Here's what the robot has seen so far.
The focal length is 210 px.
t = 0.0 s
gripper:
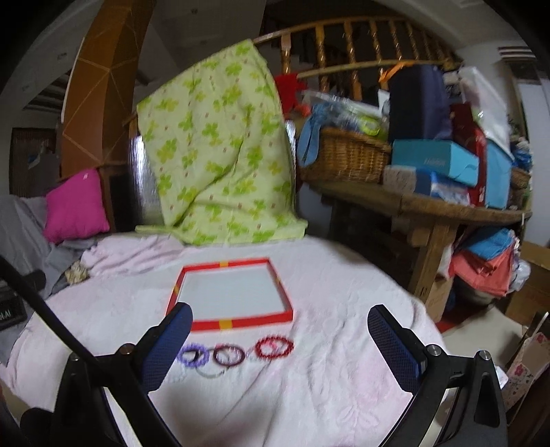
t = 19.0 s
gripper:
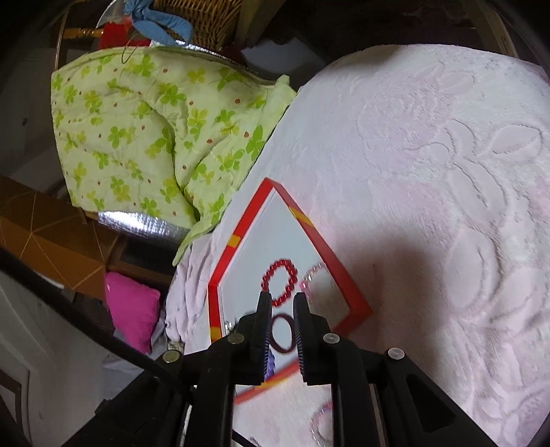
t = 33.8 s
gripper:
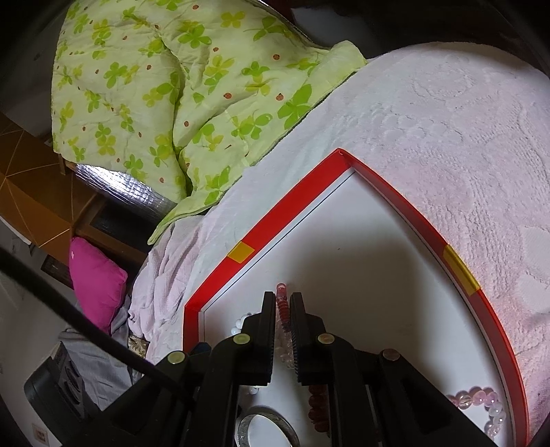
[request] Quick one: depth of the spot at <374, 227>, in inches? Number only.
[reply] 5.3
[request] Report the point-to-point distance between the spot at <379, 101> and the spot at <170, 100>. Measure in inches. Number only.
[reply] 23.7
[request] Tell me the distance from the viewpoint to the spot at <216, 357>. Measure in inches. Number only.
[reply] 2.6
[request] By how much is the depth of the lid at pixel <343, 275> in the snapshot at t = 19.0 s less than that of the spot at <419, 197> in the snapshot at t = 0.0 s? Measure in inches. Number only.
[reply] 10.8
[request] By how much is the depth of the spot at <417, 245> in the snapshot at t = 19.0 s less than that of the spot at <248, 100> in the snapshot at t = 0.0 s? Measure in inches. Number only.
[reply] 31.6
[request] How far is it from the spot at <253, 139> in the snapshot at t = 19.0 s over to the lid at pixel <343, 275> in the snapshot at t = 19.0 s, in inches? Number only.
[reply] 19.1
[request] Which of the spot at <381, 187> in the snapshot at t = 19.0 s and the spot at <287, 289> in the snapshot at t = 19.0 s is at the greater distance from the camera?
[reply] spot at <287, 289> in the snapshot at t = 19.0 s
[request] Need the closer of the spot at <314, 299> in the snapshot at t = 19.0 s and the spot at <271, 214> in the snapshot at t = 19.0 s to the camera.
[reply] spot at <314, 299> in the snapshot at t = 19.0 s
